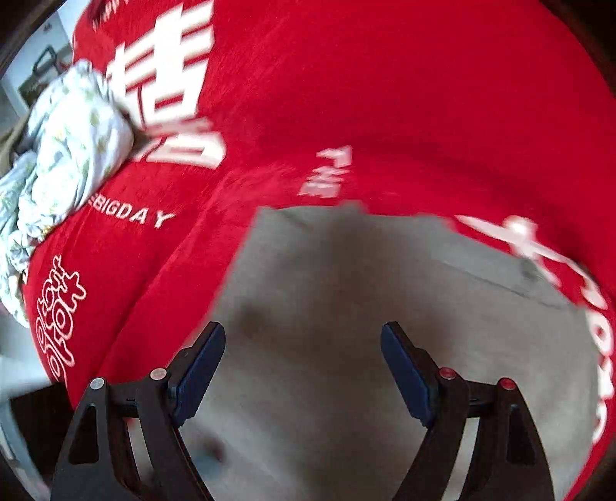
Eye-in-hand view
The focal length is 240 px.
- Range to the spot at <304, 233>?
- approx. 181 millimetres
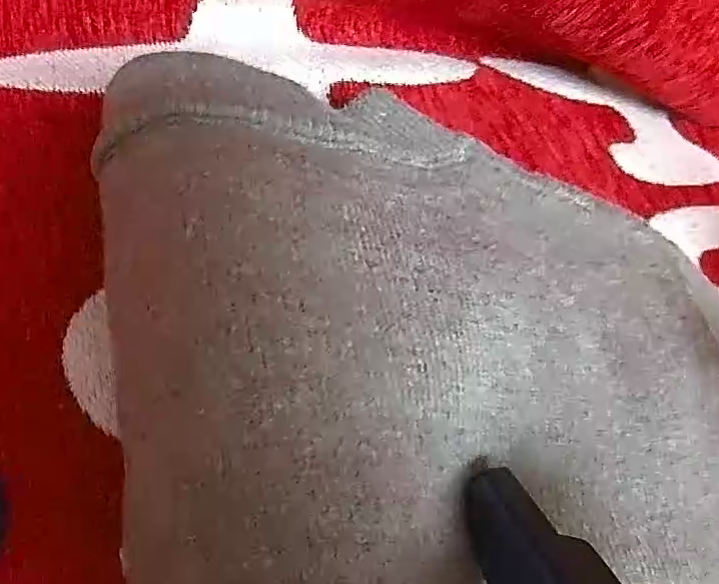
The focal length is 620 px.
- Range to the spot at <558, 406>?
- approx. 137 millimetres
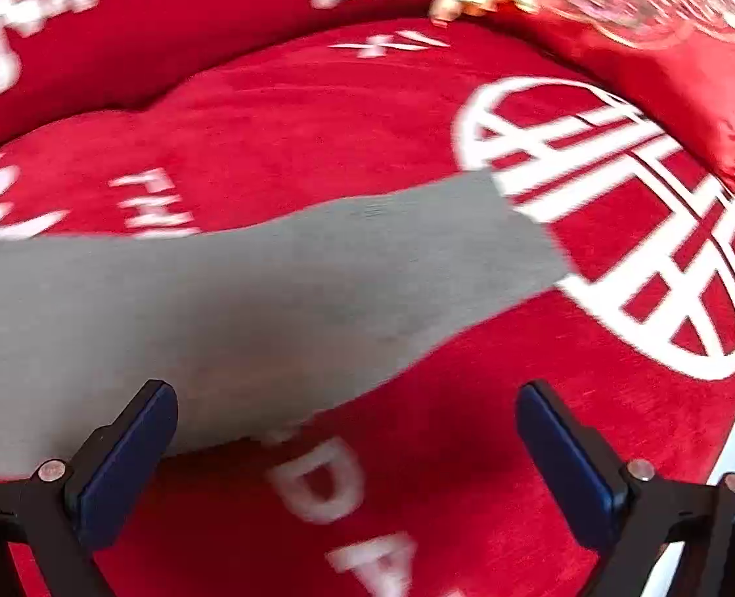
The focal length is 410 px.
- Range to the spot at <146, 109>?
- approx. 301 millimetres
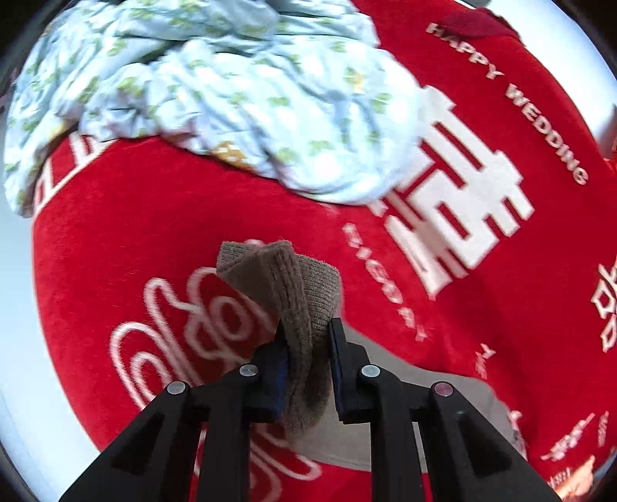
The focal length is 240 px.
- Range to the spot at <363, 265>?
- approx. 267 millimetres
